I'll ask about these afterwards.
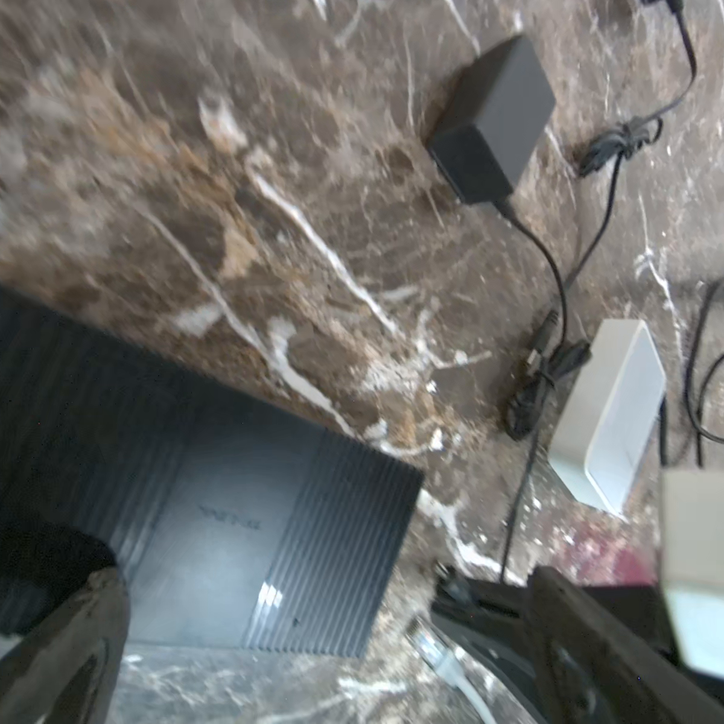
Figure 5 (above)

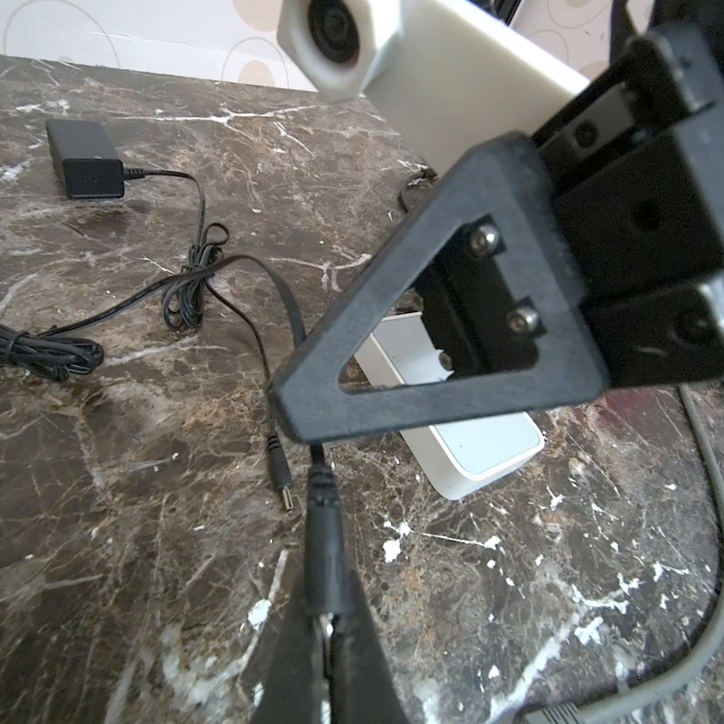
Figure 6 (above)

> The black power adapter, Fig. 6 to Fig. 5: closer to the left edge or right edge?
Right edge.
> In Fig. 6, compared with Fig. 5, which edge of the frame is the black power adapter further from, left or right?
Right.
